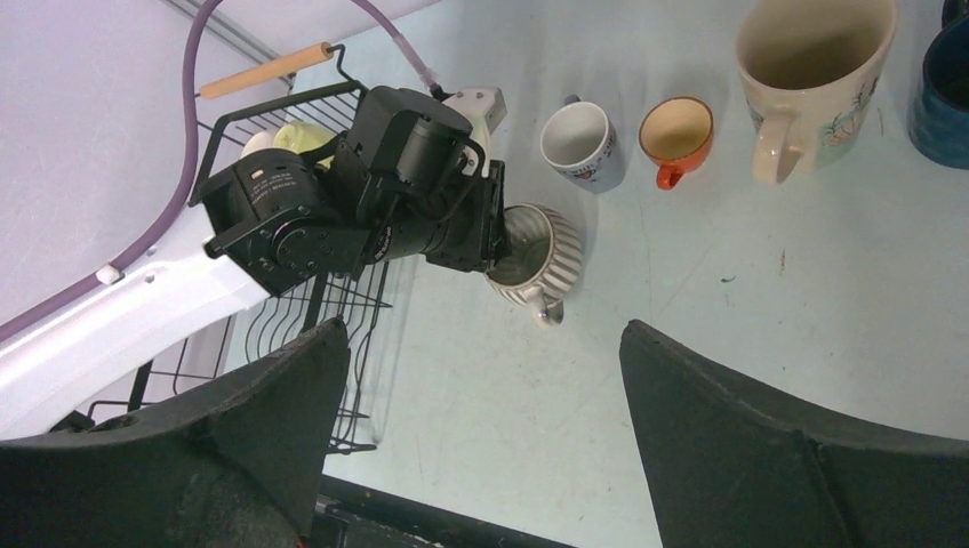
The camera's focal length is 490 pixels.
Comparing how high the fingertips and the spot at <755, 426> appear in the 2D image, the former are higher.
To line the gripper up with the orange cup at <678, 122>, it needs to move 185 millimeters right.
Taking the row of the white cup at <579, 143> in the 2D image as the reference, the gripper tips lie below it.
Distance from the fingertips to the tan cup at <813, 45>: 369 millimeters.
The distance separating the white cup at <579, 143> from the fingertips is 397 millimeters.
